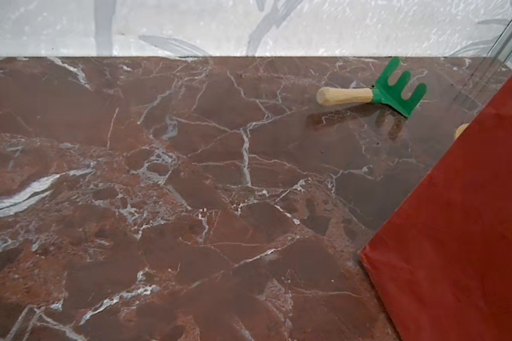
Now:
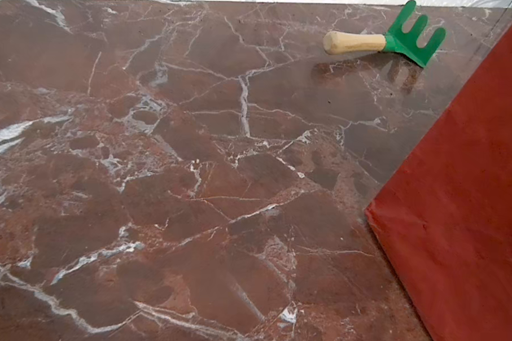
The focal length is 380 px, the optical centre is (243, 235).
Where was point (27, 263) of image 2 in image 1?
[59, 305]
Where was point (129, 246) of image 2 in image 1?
[146, 289]
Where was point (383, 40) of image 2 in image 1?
[371, 93]
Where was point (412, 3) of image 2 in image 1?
[396, 59]
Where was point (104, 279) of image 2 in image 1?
[125, 319]
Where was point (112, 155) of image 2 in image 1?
[130, 205]
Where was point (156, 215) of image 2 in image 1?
[169, 261]
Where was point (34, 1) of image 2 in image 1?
[58, 60]
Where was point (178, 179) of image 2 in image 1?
[187, 226]
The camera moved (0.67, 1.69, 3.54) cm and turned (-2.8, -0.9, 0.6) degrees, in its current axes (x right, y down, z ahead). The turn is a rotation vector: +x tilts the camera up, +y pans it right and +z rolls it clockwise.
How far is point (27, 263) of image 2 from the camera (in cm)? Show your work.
In image 1: (59, 305)
Lens distortion: small
Without the rotation = (59, 305) rotated by (2.8, 0.9, -0.6) degrees = (68, 287)
Shift in x = 68 − 27 = 41 px
Pixels from centre = 68 − 243 = -175 px
Depth = (focal length × move right − pixels from centre × move ahead) / shift = (380 × 0.67 − (-175) × 3.54) / 41 = (254.6 − (-619.5)) / 41 = 874.1 / 41 = 21.3 cm
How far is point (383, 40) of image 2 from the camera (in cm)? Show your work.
In image 1: (371, 93)
Lens distortion: small, but non-square pixels can throw off triangulation
Estimated depth ≈ 44.8 cm
